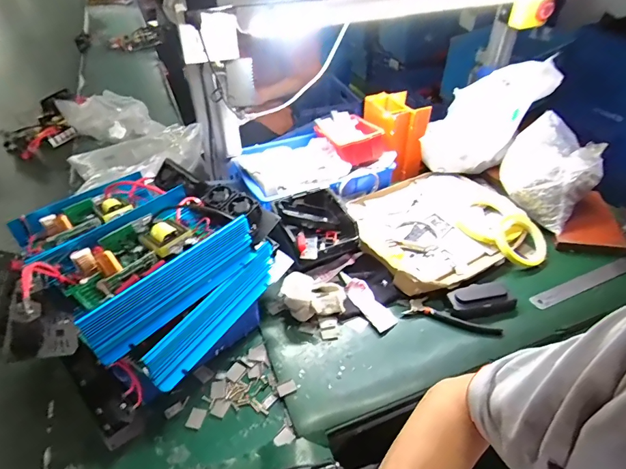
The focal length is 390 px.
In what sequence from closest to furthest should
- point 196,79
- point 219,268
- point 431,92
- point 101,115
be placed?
point 219,268 → point 196,79 → point 101,115 → point 431,92

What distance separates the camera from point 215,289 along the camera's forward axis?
0.49 meters

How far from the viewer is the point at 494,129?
0.83 meters

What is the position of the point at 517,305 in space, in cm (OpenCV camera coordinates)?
(31.6, 11.0, 61.0)

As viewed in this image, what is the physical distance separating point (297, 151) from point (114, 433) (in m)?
0.58

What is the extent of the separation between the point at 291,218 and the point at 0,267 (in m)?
0.41

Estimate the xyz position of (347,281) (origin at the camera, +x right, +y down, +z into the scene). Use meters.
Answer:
(0.056, 0.077, 0.652)

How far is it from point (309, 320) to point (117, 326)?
28.0cm

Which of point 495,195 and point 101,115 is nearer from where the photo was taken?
point 495,195

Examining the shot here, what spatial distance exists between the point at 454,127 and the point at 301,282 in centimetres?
56.1

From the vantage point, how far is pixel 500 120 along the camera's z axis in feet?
2.65

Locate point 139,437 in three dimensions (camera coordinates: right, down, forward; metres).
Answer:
(-0.214, 0.251, 0.487)

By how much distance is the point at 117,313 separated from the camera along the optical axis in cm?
41.8

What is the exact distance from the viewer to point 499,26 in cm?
80.8

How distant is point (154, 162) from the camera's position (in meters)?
0.74

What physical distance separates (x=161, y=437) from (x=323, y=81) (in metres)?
1.86

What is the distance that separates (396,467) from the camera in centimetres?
33.9

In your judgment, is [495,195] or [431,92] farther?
[431,92]

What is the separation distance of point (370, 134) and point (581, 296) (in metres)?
0.45

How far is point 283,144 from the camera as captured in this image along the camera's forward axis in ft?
2.71

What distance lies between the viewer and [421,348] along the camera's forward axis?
1.838ft

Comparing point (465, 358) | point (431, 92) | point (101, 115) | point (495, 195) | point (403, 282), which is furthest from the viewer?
point (431, 92)

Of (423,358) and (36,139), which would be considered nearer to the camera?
(423,358)
